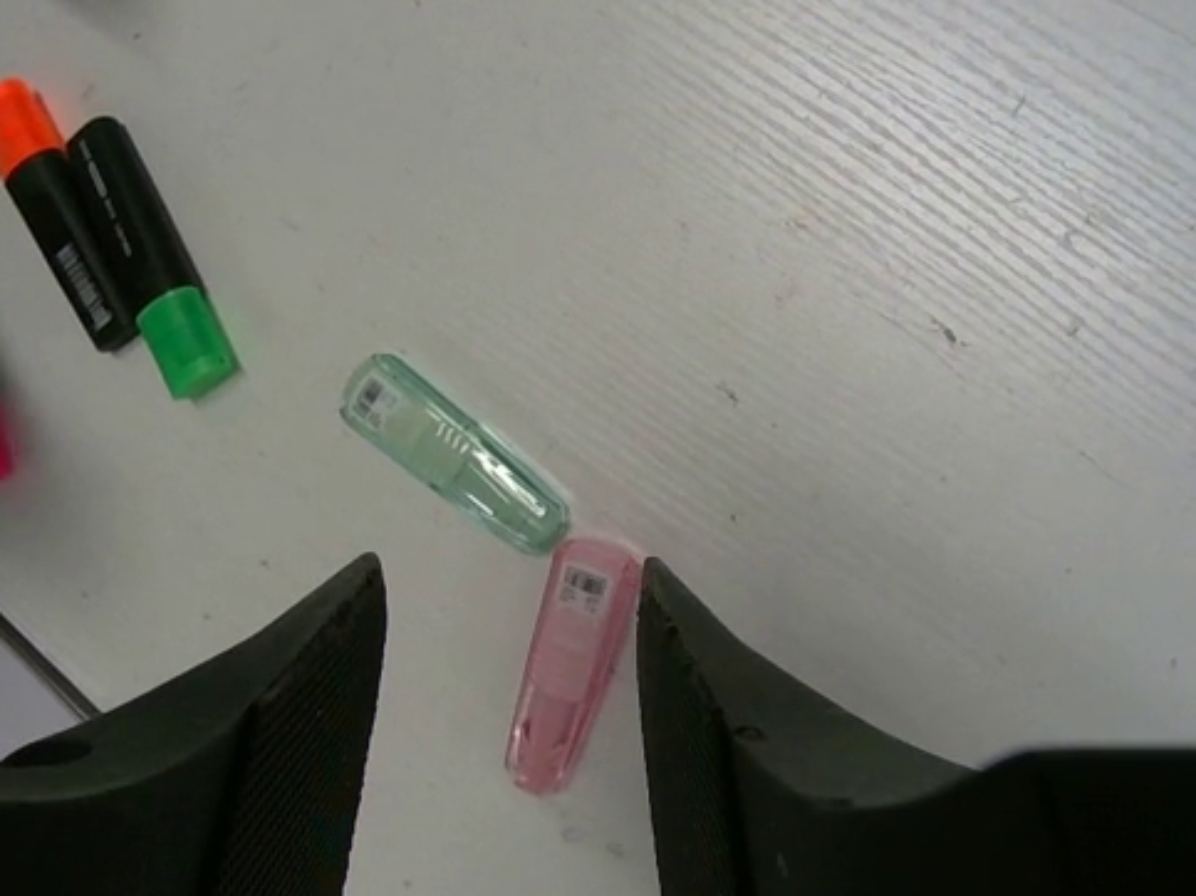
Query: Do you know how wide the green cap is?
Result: approx. 1.0 inches
